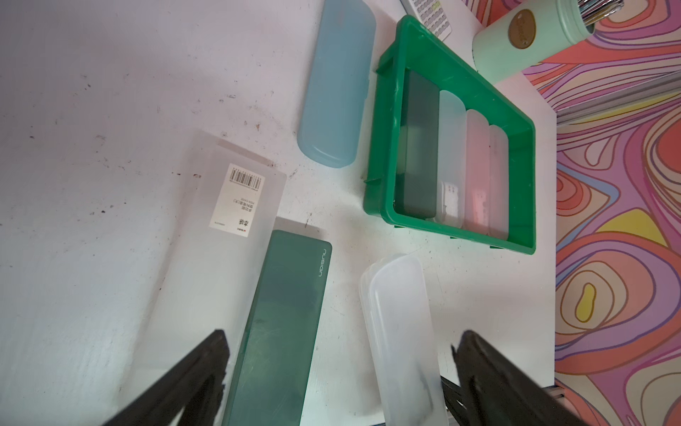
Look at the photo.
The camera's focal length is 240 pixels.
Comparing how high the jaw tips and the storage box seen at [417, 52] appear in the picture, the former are lower.
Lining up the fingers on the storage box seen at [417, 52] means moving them 10.7 centimeters to the right and 12.1 centimeters up.
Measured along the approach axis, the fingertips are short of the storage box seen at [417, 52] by 32.8 centimeters.
